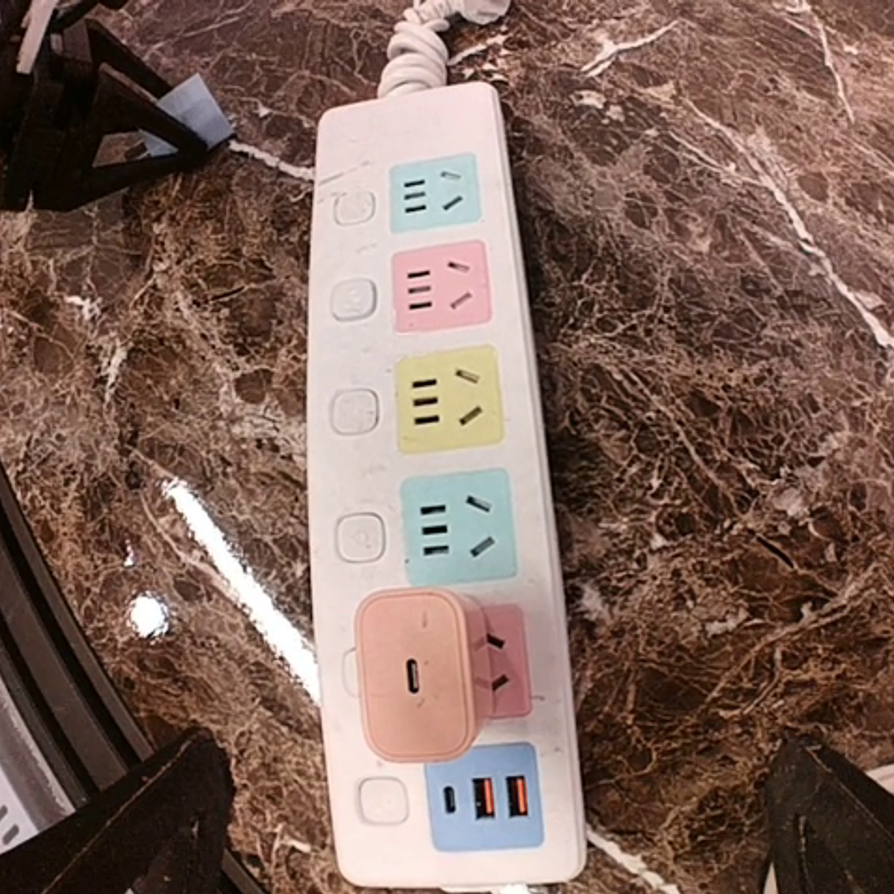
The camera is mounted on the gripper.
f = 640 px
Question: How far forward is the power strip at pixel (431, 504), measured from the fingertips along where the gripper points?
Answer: 10.9 centimeters

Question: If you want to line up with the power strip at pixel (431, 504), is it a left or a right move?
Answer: left

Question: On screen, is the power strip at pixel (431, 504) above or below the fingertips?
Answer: above

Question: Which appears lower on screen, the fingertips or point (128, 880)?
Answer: point (128, 880)

